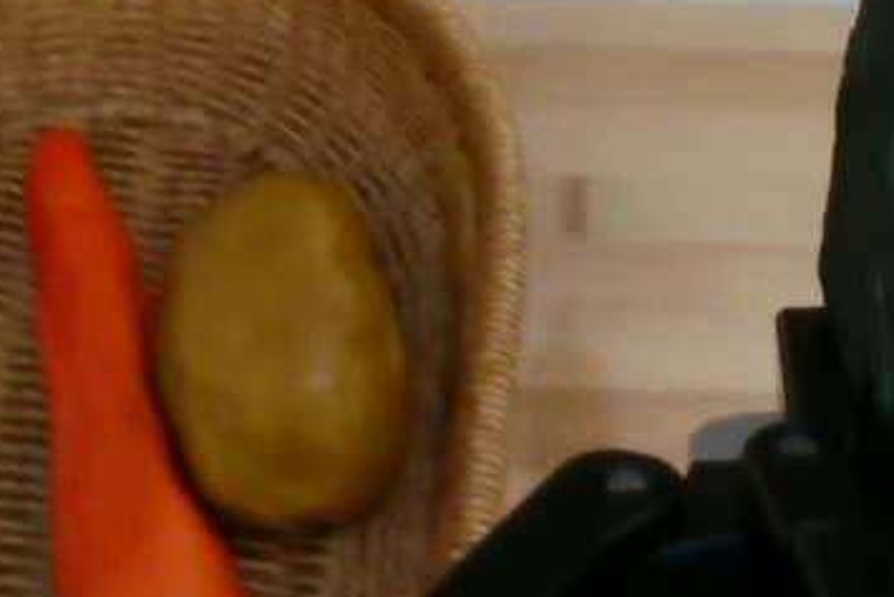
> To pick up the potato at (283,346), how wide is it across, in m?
Close to 0.06 meters.
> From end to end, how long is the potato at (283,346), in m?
It's 0.09 meters long.
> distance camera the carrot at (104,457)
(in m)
Roughly 0.37 meters from the viewpoint.
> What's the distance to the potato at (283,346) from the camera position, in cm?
36 centimeters, roughly.
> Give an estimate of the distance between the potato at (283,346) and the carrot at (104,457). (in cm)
About 5 centimeters, straight-line.
